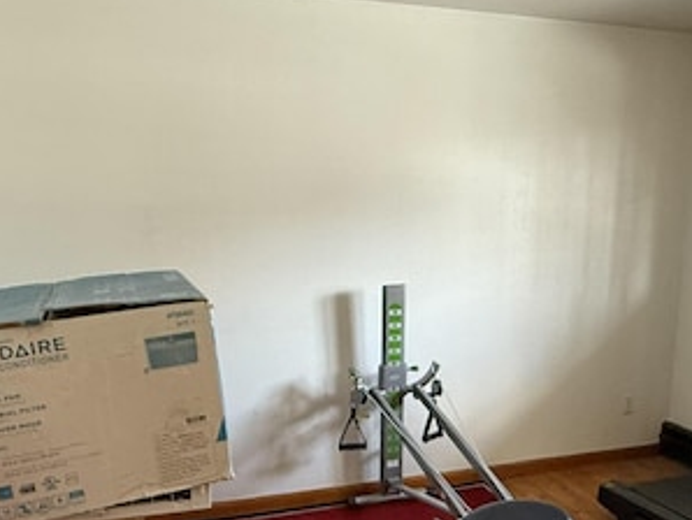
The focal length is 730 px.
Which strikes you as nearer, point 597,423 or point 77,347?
point 77,347

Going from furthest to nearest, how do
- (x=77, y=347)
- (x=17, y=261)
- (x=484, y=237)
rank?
(x=484, y=237), (x=17, y=261), (x=77, y=347)

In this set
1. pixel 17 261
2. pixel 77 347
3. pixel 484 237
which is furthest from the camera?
pixel 484 237

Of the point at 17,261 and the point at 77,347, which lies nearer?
the point at 77,347

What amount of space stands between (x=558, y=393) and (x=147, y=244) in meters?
2.20

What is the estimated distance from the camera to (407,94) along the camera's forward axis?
11.2ft

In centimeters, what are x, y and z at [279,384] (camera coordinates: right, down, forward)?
(-30, 58, 334)

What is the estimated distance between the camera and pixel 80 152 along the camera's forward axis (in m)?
3.05

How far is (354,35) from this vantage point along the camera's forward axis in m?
3.34

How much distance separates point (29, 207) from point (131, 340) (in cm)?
157

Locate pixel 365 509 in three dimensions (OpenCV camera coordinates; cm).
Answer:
(9, 117, 328)

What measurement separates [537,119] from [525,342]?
1.11 meters

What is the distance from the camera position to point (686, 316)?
154 inches

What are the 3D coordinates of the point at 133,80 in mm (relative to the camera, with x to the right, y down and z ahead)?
(-824, -686, 3082)

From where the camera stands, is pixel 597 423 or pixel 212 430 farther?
pixel 597 423

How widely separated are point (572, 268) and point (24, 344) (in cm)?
285

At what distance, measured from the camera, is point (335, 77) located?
10.9 feet

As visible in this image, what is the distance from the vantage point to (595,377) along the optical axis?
385 centimetres

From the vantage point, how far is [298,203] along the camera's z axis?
3315 mm

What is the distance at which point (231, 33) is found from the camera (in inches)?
126

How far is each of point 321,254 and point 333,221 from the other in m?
0.16

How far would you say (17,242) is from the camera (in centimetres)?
300

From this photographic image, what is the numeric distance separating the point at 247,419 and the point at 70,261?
1.00m
